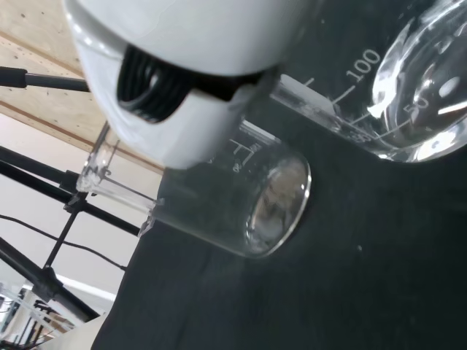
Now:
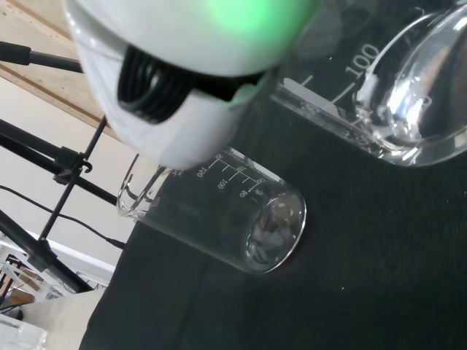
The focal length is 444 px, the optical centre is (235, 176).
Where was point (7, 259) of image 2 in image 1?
[36, 306]
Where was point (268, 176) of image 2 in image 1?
[261, 140]
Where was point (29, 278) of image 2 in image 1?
[59, 324]
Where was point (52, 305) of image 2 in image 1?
[63, 339]
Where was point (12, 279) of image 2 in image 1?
[42, 326]
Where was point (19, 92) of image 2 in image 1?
[36, 134]
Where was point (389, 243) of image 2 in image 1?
[414, 183]
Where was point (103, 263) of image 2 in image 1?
hidden
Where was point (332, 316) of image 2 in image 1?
[348, 288]
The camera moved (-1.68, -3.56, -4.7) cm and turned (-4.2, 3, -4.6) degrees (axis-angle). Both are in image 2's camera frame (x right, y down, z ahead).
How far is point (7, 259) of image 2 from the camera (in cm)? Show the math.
In image 1: (36, 306)
Lens distortion: small
Without the rotation = (36, 306) rotated by (4.2, -3, 4.6) degrees = (3, 257)
Parallax in x = 3 - 7 = -4 px, too small to triangulate
Depth by eye ≈ 308.1 cm
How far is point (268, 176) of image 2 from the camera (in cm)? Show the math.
In image 1: (261, 140)
Lens distortion: small
Without the rotation = (261, 140) rotated by (4.2, -3, 4.6) degrees = (242, 108)
Parallax in y = 108 - 176 = -68 px
Pixels from centre = 108 - 176 = -68 px
Depth = (focal length * move down - pixels from centre * move ahead) / parallax = (444 * (-3.56) - (-68) * (-4.7)) / (-68) = (-1580.64 - 319.6) / (-68) = -1900.24 / (-68) = 27.9 cm
